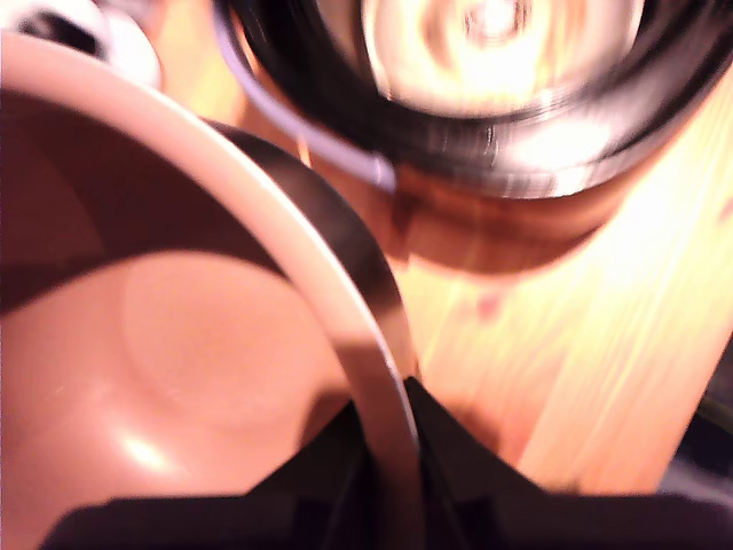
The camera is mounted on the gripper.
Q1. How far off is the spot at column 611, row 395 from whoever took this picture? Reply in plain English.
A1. The range from the camera to the spot at column 611, row 395 is 0.381 m.

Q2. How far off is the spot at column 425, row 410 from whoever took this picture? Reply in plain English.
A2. The range from the camera to the spot at column 425, row 410 is 0.110 m.

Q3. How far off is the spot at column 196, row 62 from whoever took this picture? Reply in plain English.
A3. The range from the camera to the spot at column 196, row 62 is 0.485 m.

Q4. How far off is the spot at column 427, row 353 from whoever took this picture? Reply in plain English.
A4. The range from the camera to the spot at column 427, row 353 is 0.415 m.

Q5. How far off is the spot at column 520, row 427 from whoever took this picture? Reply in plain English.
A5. The range from the camera to the spot at column 520, row 427 is 0.394 m.

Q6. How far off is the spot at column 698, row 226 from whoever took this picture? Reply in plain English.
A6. The range from the camera to the spot at column 698, row 226 is 0.375 m.

